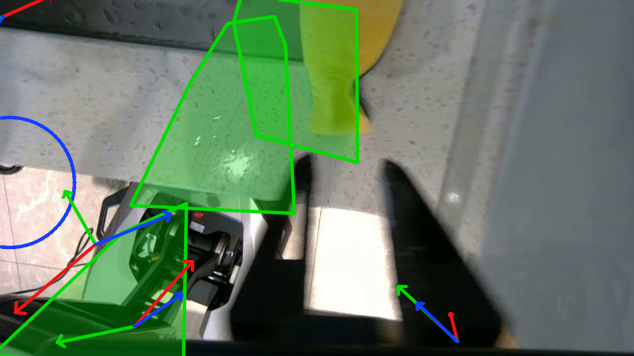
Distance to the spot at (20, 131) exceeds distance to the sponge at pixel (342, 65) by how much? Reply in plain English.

My estimate is 3.7 cm.

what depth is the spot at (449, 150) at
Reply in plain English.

22.8 cm, roughly.

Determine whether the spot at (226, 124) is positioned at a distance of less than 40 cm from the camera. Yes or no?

yes

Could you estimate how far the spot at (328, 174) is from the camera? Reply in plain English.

That's 23.9 cm.

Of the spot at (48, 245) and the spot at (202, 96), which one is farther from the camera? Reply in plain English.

The spot at (48, 245) is more distant.

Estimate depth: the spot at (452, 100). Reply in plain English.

It's 22.0 cm away.

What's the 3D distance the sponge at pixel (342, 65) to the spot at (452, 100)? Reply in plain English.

Close to 8.1 cm.

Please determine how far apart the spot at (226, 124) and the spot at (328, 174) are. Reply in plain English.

I'd say 8.4 cm.

